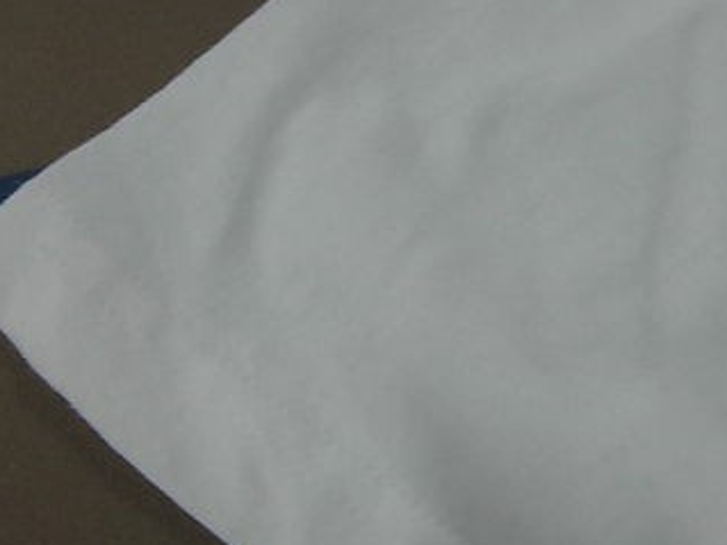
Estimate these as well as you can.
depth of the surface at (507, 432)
0.169 m
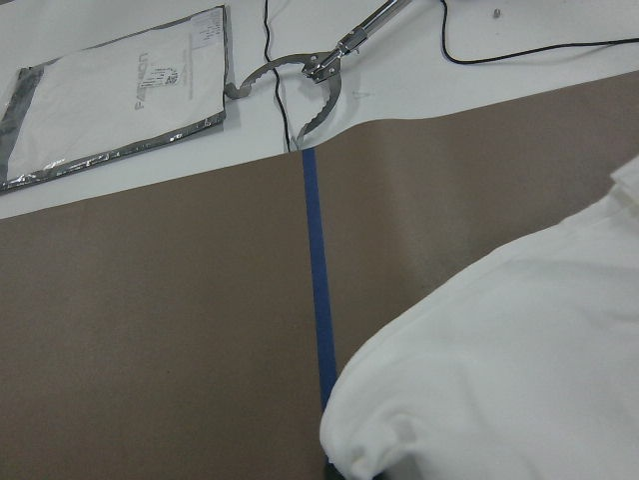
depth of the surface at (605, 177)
0.287 m
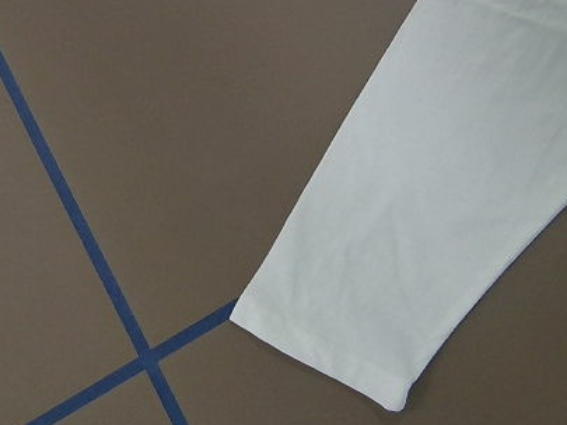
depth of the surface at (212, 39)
0.512 m
